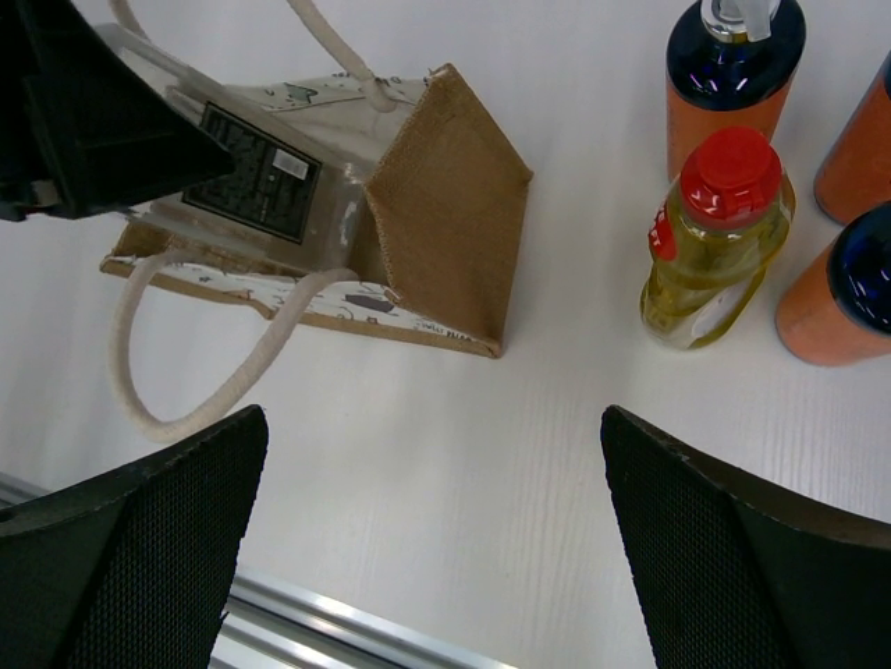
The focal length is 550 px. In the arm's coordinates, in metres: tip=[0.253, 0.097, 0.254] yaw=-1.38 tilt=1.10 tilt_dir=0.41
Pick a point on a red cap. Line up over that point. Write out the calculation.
Red cap: at (731, 177)
Spot straight below the gripper: (571, 429)
Gap right in the picture ≈ 0.083 m
Gap up in the picture ≈ 0.071 m
Picture right, in the arm's axes = (cos(yaw), sin(yaw)) = (cos(-1.38), sin(-1.38)) = (0.190, -0.982)
Picture up, in the arm's axes = (-sin(yaw), cos(yaw)) = (0.982, 0.190)
Move = gap right × picture right + gap up × picture up = 0.083 × (0.190, -0.982) + 0.071 × (0.982, 0.190) = (0.085, -0.068) m
Target = tip + move = (0.253, 0.097) + (0.085, -0.068) = (0.338, 0.029) m
Length of the move = √(0.085² + (-0.068)²) = 0.109 m
Lined up before moving (within 0.02 m)? 0.109 ≥ 0.02, so no
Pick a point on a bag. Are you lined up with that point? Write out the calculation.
Bag: at (428, 278)
Spot straight below the gripper: (571, 429)
Gap right in the picture ≈ -0.055 m
Gap up in the picture ≈ 0.079 m
Picture right, in the arm's axes = (cos(yaw), sin(yaw)) = (cos(-1.38), sin(-1.38)) = (0.190, -0.982)
Picture up, in the arm's axes = (-sin(yaw), cos(yaw)) = (0.982, 0.190)
Move = gap right × picture right + gap up × picture up = -0.055 × (0.190, -0.982) + 0.079 × (0.982, 0.190) = (0.067, 0.069) m
Target = tip + move = (0.253, 0.097) + (0.067, 0.069) = (0.320, 0.166) m
Length of the move = √(0.067² + 0.069²) = 0.096 m
Lined up (within 0.02 m)? 0.096 ≥ 0.02, so no
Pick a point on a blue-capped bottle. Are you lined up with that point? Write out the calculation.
Blue-capped bottle: at (734, 49)
Spot straight below the gripper: (571, 429)
Gap right in the picture ≈ 0.095 m
Gap up in the picture ≈ 0.150 m
Picture right, in the arm's axes = (cos(yaw), sin(yaw)) = (cos(-1.38), sin(-1.38)) = (0.190, -0.982)
Picture up, in the arm's axes = (-sin(yaw), cos(yaw)) = (0.982, 0.190)
Move = gap right × picture right + gap up × picture up = 0.095 × (0.190, -0.982) + 0.150 × (0.982, 0.190) = (0.165, -0.065) m
Target = tip + move = (0.253, 0.097) + (0.165, -0.065) = (0.418, 0.032) m
Length of the move = √(0.165² + (-0.065)²) = 0.177 m
Lined up (within 0.02 m)? 0.177 ≥ 0.02, so no
